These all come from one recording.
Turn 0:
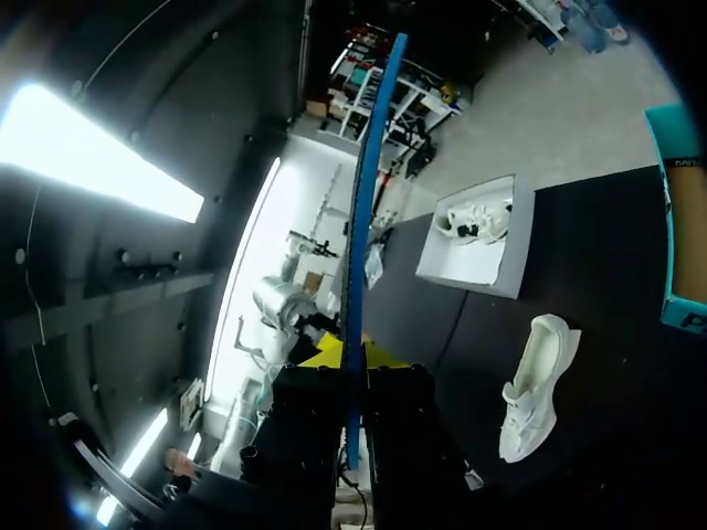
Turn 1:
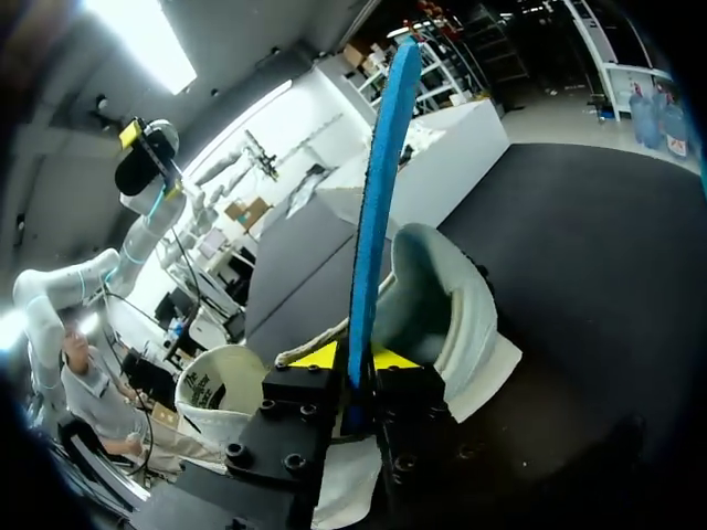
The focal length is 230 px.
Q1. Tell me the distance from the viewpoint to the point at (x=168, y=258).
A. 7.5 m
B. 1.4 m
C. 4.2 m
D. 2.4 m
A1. B.

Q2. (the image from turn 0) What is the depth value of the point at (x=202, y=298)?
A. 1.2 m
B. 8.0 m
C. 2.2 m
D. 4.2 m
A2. D.

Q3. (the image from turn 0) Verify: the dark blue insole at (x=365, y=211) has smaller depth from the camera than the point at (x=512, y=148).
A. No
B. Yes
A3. B.

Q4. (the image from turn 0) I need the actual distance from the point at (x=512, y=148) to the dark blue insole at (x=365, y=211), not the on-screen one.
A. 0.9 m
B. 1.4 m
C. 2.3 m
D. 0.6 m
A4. C.

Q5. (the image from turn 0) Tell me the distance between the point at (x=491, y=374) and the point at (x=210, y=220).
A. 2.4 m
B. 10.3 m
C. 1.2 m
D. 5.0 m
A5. D.

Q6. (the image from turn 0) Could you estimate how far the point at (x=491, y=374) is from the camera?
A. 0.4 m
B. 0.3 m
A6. A.

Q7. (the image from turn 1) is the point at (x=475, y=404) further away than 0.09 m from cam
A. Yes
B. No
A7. A.

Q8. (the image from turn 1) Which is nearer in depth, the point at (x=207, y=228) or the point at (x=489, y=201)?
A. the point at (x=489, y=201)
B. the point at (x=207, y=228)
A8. A.

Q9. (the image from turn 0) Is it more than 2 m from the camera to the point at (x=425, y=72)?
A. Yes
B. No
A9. A.

